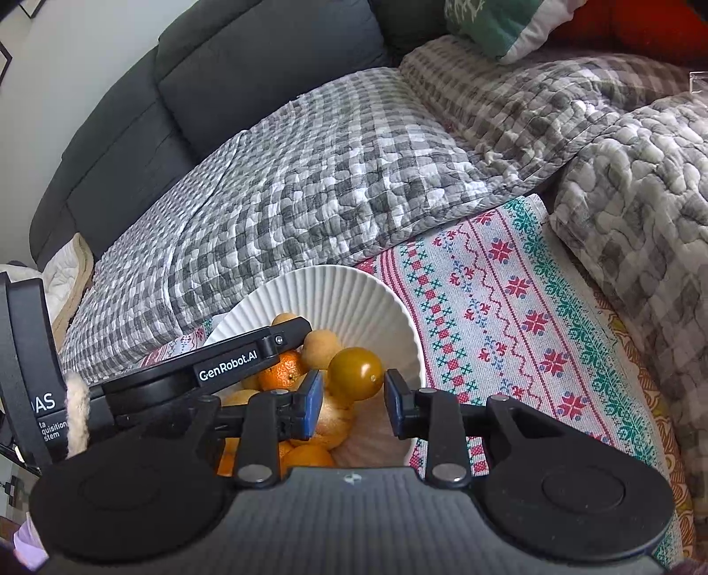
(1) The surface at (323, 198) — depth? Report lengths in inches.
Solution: 11 in.
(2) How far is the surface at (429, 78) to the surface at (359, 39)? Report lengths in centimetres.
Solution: 24 cm.
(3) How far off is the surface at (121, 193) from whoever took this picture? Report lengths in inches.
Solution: 30 in.
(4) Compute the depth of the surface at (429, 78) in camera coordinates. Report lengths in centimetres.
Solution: 41 cm.
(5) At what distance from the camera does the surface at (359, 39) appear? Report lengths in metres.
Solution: 0.51 m.
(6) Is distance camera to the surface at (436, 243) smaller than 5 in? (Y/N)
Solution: N.
